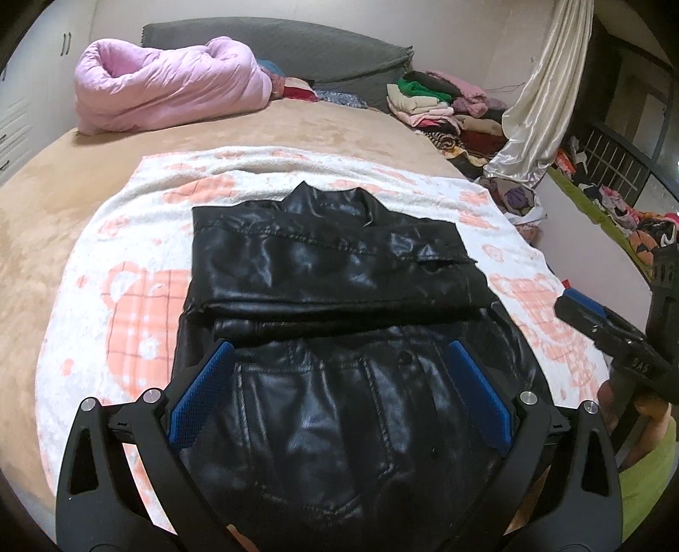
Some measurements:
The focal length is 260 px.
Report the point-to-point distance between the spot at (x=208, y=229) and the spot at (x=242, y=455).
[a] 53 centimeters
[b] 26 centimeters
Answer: [b]
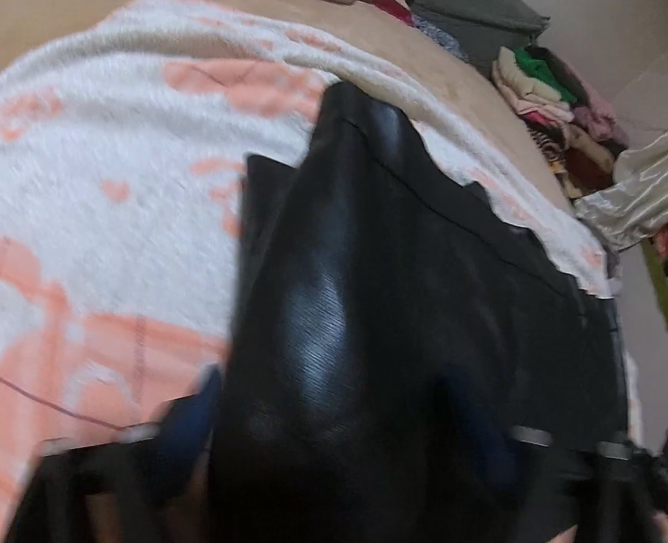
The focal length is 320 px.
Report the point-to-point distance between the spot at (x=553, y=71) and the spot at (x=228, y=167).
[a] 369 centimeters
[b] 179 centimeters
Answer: [b]
